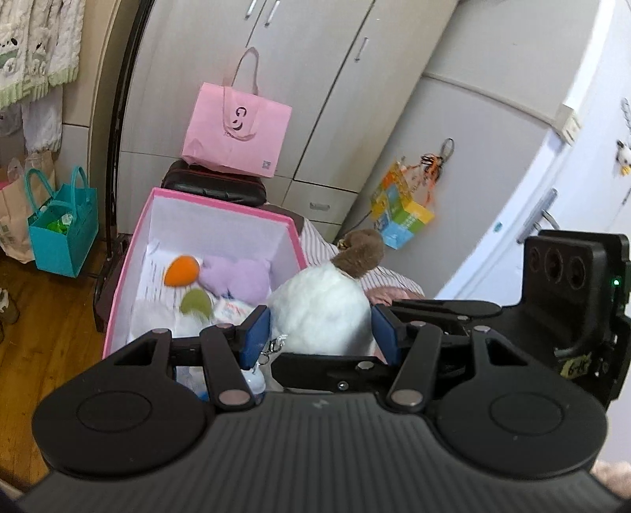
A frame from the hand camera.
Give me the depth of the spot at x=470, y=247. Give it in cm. 79.0 centimetres.
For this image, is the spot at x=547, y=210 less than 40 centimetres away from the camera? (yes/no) No.
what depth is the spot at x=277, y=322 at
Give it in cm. 13.2 centimetres.
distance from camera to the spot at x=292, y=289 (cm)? 13.6 centimetres.
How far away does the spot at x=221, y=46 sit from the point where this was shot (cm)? 74.3 centimetres.
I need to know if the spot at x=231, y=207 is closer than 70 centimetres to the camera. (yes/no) Yes.
